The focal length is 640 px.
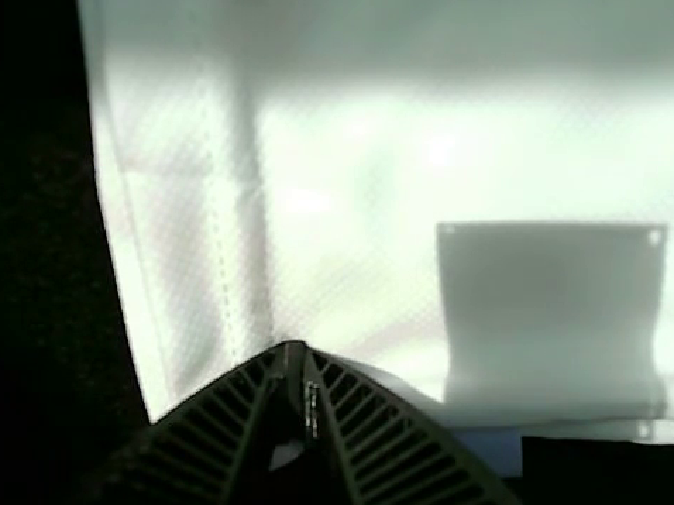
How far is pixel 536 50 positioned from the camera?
0.374 ft

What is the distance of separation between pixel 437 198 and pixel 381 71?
1.01 inches

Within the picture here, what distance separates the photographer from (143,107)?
115 mm

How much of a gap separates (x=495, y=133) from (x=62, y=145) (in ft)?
0.268

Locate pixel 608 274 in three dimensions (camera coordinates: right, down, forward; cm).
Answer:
(5.3, 0.4, 12.4)

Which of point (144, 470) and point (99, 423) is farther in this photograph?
point (99, 423)

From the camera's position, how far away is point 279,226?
0.124 metres

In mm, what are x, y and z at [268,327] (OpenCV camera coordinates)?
(-14, 15, 129)

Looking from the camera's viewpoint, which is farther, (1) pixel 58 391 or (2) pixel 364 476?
(1) pixel 58 391

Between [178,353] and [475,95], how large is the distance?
0.077 metres

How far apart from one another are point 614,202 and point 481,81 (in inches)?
1.35

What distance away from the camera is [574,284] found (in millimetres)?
125

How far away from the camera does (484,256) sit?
0.407 ft

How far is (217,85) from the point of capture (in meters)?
0.115

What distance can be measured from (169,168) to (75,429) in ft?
0.217

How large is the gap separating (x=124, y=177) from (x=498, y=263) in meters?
0.073

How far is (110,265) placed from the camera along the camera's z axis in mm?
130

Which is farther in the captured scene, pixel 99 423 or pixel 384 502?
pixel 99 423

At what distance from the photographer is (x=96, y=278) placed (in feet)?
0.434

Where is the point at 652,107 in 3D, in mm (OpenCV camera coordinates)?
(57, -26, 116)

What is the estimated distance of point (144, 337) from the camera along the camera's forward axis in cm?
13.1
